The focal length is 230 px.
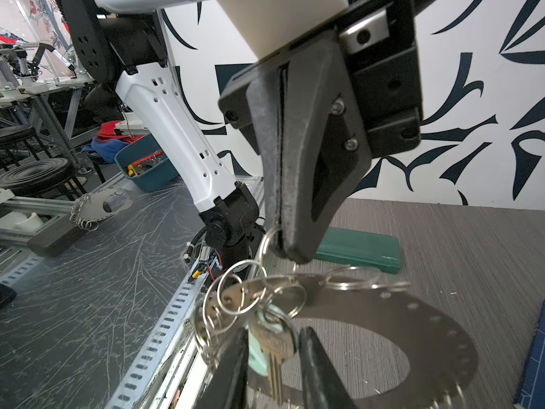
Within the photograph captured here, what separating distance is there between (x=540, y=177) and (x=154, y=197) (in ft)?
3.189

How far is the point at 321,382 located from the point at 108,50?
37.2 cm

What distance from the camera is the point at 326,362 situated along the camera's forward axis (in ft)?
0.239

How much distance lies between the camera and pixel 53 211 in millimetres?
602

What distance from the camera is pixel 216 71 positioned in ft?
1.883

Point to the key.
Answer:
[276,357]

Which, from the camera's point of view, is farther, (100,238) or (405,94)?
(100,238)

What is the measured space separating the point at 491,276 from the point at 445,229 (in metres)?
0.115

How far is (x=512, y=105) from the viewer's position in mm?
473

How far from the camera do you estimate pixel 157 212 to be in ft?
1.956

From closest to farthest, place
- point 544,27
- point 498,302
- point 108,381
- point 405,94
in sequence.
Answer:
point 405,94 → point 108,381 → point 498,302 → point 544,27

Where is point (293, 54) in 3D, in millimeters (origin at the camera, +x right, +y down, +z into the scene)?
(9, -63, 104)

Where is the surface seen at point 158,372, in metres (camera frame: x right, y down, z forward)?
(-0.153, 0.211, 0.308)

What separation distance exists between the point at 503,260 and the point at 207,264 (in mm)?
536

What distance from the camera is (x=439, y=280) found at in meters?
0.388

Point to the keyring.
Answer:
[423,319]

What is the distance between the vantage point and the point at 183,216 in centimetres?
57.2

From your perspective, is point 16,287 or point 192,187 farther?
point 16,287

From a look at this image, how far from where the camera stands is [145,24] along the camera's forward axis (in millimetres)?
293
